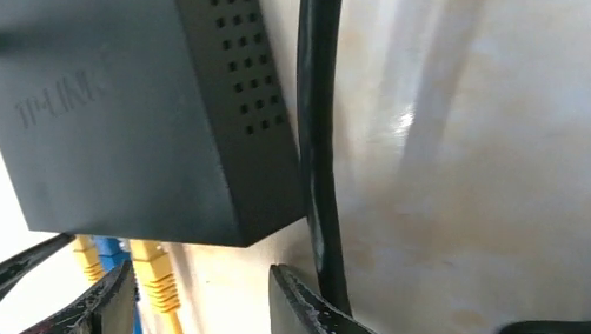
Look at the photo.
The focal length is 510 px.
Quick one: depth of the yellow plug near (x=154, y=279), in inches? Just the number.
6.7
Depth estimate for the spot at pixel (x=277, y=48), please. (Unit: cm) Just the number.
12.7
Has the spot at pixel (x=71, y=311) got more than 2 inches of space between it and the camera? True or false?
true
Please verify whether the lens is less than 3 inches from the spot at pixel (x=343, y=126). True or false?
false
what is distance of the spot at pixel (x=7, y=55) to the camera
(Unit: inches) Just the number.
7.0
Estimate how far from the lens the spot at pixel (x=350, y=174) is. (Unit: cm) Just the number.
12.3
